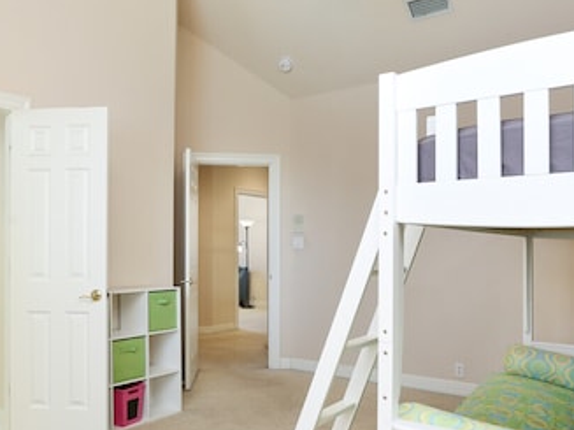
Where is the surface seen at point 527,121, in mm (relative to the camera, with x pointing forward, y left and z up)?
(1399, -603, 230)

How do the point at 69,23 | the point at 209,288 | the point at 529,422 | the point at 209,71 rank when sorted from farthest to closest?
the point at 209,288 → the point at 209,71 → the point at 69,23 → the point at 529,422

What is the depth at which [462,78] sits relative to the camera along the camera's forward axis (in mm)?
1520

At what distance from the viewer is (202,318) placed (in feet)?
23.7

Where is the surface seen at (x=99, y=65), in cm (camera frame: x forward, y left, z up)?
(368, 129, 101)

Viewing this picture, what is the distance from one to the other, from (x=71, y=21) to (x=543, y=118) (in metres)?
3.13

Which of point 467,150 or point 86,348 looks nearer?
point 467,150

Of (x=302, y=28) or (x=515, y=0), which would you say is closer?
(x=515, y=0)

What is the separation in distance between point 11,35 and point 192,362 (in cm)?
277

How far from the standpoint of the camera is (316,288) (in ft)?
16.5

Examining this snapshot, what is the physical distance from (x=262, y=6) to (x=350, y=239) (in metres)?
2.11

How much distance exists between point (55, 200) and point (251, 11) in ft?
7.91

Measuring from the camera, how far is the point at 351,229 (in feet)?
16.0

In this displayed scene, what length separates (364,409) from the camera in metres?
3.86

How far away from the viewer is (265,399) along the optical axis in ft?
13.3

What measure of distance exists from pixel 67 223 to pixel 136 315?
86 cm

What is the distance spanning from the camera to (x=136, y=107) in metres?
3.89

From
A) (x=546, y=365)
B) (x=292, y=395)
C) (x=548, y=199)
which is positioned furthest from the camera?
(x=292, y=395)

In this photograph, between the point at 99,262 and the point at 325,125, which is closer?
the point at 99,262

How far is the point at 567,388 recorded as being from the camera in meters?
2.68

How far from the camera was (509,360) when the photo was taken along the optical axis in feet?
9.65

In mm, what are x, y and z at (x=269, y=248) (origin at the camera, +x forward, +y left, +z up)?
(5287, 185, -342)

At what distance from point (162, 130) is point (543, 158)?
316cm
